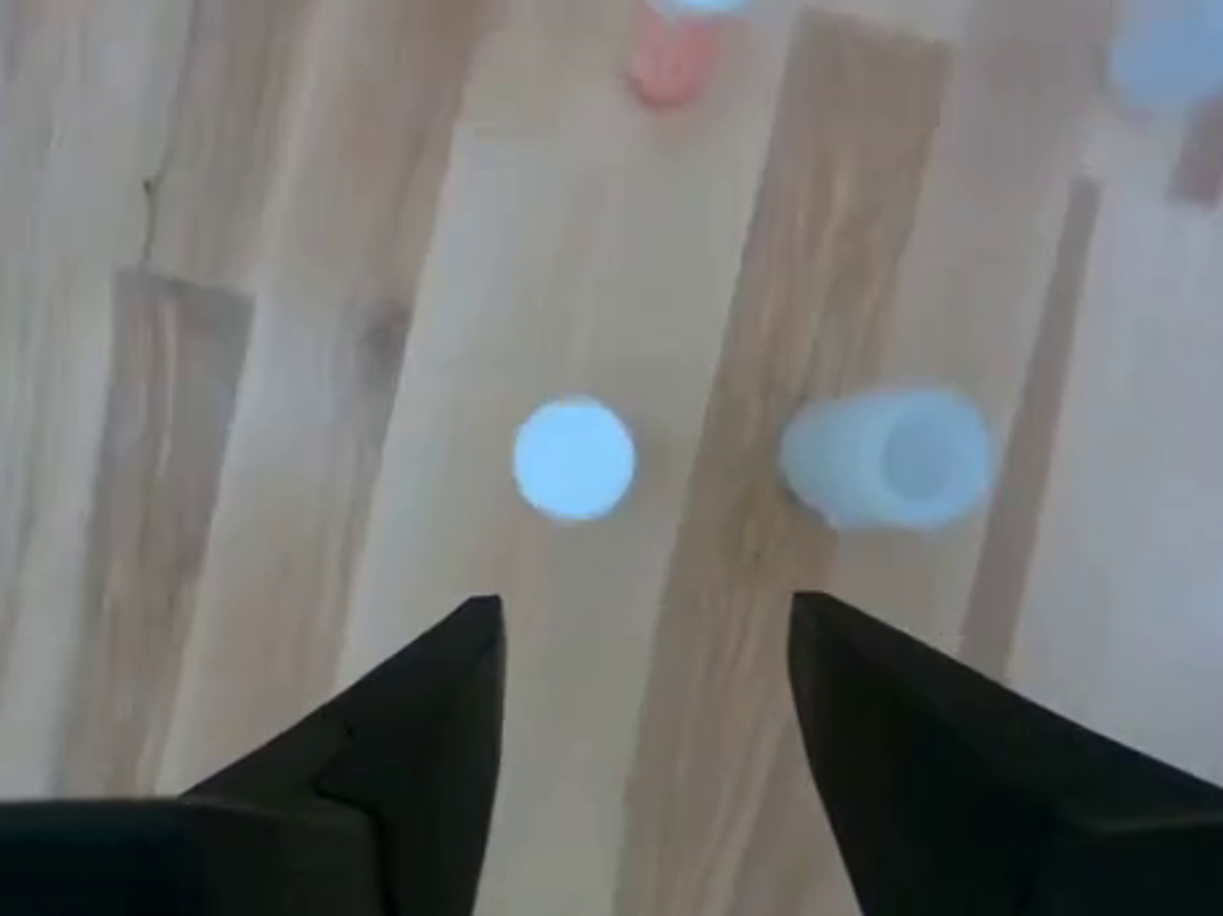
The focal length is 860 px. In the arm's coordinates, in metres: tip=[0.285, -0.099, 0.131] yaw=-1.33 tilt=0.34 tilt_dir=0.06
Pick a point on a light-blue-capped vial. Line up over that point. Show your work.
Light-blue-capped vial: pixel (573, 456)
Where the gripper would land: (573, 543)
Offset right in the picture ~ -0.004 m
Offset up in the picture ~ 0.024 m
Picture right, in the arm's axes = (cos(yaw), sin(yaw)) = (cos(-1.33), sin(-1.33)) = (0.238, -0.971)
Picture up, in the arm's axes = (-sin(yaw), cos(yaw)) = (0.971, 0.238)
Move = offset right * picture right + offset up * picture up = -0.004 * (0.238, -0.971) + 0.024 * (0.971, 0.238) = (0.022, 0.010) m
Goal = tip + move = (0.285, -0.099) + (0.022, 0.010) = (0.307, -0.089) m
Length of the move = sqrt(0.022**2 + 0.010**2) = 0.024 m
Lined up before the move (within 0.02 m)? 0.024 >= 0.02, so no
